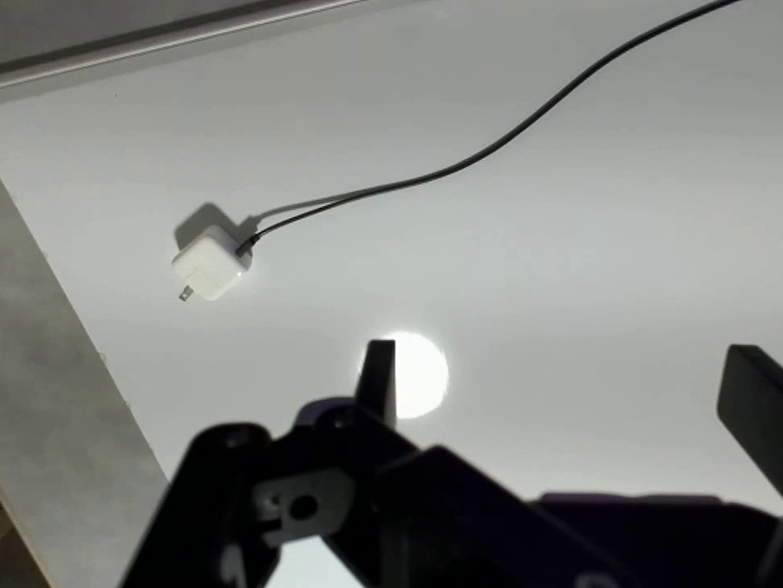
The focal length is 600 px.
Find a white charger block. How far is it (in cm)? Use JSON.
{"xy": [208, 264], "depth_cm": 46.6}
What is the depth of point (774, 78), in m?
0.473
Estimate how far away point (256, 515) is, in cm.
10.0
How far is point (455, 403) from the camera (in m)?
0.581
